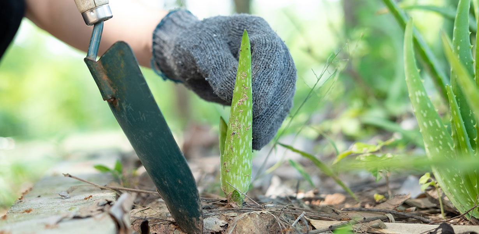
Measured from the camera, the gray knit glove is 42.4 centimeters away.
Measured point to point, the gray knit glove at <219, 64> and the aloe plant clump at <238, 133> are 8.5 centimeters apart.
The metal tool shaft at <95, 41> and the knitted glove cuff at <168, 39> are 12.3 centimeters apart.
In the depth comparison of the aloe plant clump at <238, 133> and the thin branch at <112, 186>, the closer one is the aloe plant clump.
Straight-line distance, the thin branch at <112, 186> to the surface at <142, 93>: 13.5 centimeters.
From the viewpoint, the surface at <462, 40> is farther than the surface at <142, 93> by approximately 5.8 centimeters.
